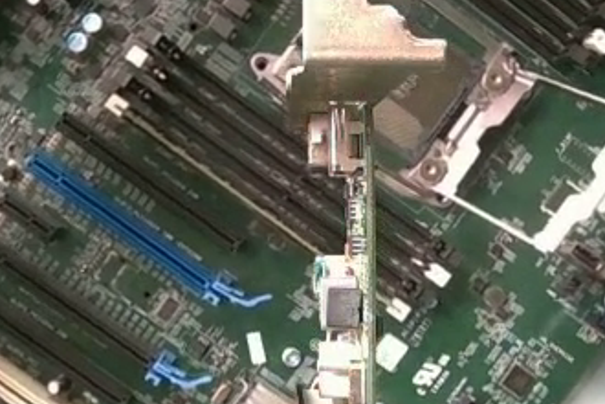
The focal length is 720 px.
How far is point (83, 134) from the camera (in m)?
0.29
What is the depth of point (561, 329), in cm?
31.2
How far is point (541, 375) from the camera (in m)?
0.31
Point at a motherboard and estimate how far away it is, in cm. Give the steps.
Pixel: (96, 281)
Opposite edges: (12, 5), (564, 399)
Size in pixels = √((564 − 12)² + (399 − 5)²) = 678 px
Physical size ≈ 28.8 cm
Distance = focal length × physical size / size in pixels = 720 × 28.8 / 678 = 30.6 cm
